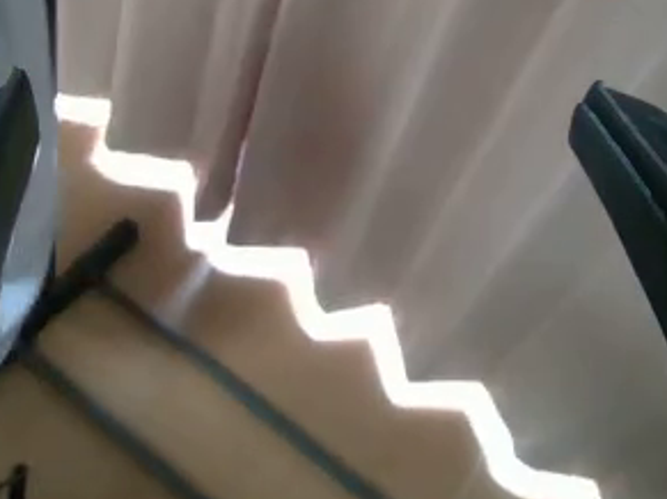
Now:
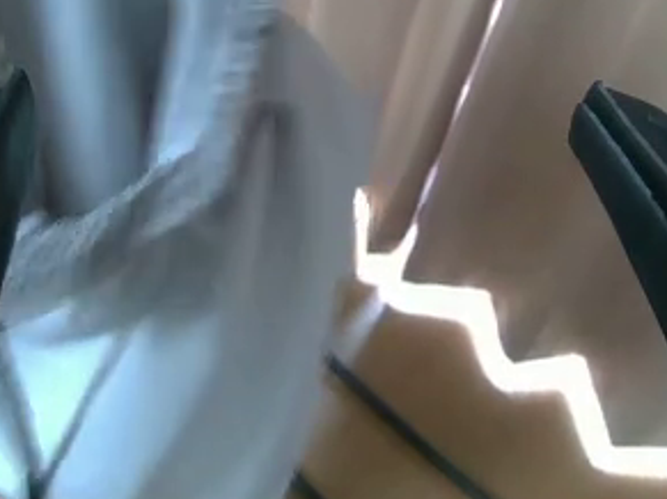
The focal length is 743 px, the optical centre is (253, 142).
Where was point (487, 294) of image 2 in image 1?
[303, 252]
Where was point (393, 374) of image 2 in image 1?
[218, 332]
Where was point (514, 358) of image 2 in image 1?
[327, 309]
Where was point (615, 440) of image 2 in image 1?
[410, 377]
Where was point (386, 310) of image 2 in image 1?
[212, 273]
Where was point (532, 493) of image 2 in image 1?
[340, 430]
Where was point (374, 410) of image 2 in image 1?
[198, 365]
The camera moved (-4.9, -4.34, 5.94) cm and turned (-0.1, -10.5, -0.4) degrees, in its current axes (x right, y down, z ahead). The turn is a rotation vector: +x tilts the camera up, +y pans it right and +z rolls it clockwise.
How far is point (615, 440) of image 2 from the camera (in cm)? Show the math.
In image 1: (410, 377)
Lens distortion: small
Without the rotation = (410, 377) rotated by (0.1, 10.5, 0.4) degrees = (558, 391)
Parallax in x = 558 - 615 = -57 px
Pixels from centre = 558 - 253 = 305 px
Depth = (focal length · move right - pixels from centre · move ahead) / parallax = (743 · (-4.9) - 305 · 5.94) / (-57) = (-3640.7 - 1811.7) / (-57) = -5452.4 / (-57) = 95.7 cm
